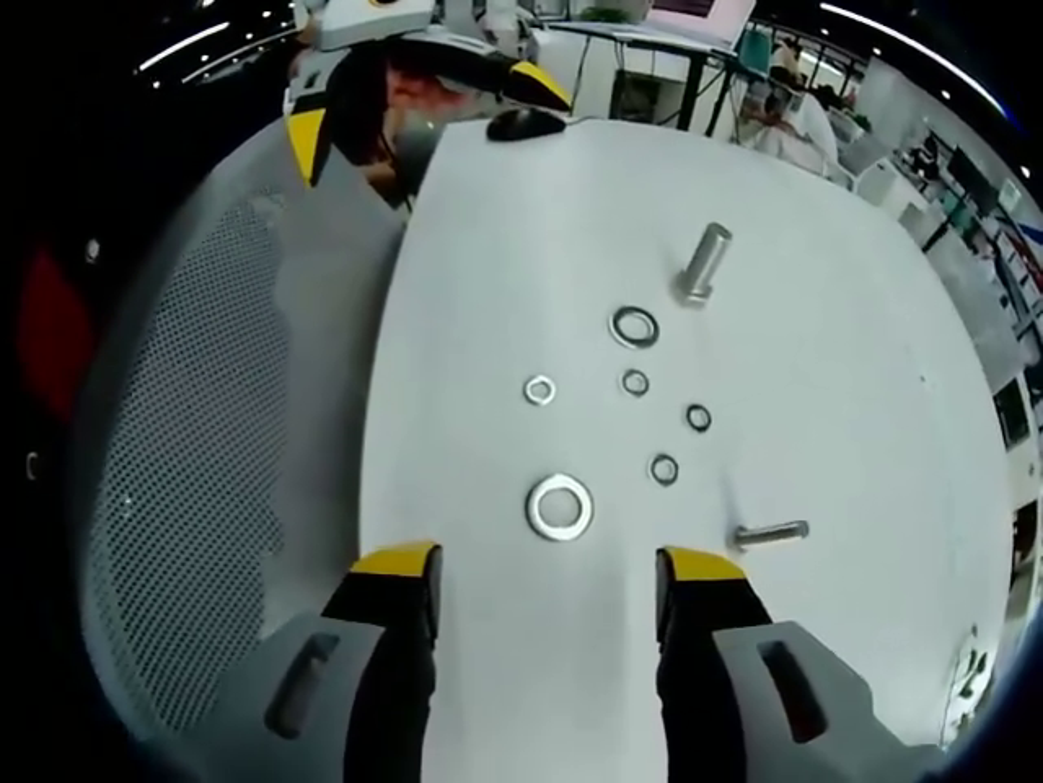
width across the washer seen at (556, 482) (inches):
1.4
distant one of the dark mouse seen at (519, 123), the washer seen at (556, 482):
dark mouse
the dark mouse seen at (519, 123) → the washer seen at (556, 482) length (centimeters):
43.3
